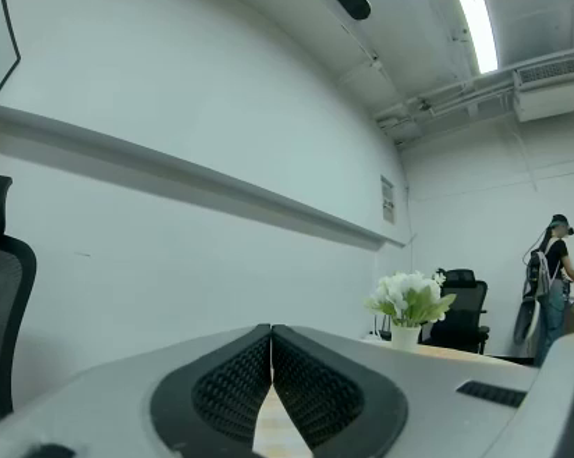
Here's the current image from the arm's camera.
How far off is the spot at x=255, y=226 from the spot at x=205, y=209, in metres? Around 0.318m, point to point.
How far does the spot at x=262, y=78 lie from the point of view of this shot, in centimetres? 116.9cm, roughly.
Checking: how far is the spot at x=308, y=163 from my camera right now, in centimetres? That's 136.8cm.
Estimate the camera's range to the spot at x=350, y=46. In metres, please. I'd estimate 1.494m.
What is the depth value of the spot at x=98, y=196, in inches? About 26.9in from the camera.
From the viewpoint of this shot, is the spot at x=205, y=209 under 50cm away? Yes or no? no
